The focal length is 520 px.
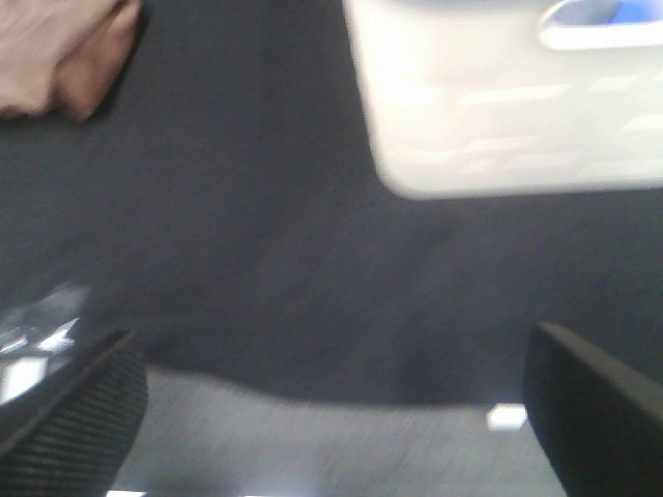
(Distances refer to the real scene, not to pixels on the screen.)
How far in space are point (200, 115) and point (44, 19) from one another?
0.505ft

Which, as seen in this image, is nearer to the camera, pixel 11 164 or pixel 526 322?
pixel 526 322

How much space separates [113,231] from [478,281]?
274mm

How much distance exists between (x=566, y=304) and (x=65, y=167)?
1.293 ft

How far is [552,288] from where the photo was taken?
359 mm

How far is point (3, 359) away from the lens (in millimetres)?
365

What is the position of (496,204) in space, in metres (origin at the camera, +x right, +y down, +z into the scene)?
(0.122, -0.019, 0.386)

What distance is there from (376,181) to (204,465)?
23.0 cm

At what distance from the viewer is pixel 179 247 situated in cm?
39.0

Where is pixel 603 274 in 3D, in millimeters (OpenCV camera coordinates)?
(187, 30, 360)

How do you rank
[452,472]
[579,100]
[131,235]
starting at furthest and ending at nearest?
[131,235] → [452,472] → [579,100]

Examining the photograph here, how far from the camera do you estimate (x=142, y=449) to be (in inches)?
13.28

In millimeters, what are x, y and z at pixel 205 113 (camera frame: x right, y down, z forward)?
(-106, -99, 437)

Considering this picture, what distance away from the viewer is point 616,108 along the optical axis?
0.271 meters

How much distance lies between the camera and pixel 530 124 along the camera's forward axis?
0.284m

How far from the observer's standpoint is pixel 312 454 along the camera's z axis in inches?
12.94

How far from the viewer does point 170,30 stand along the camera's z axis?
47.6cm

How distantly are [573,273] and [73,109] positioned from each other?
0.405m

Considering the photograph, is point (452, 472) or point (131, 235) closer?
point (452, 472)

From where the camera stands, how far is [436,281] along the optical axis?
0.366 metres

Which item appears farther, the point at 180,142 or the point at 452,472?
the point at 180,142

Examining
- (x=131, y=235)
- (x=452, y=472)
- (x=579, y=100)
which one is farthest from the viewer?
(x=131, y=235)

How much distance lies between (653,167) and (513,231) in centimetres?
9.5
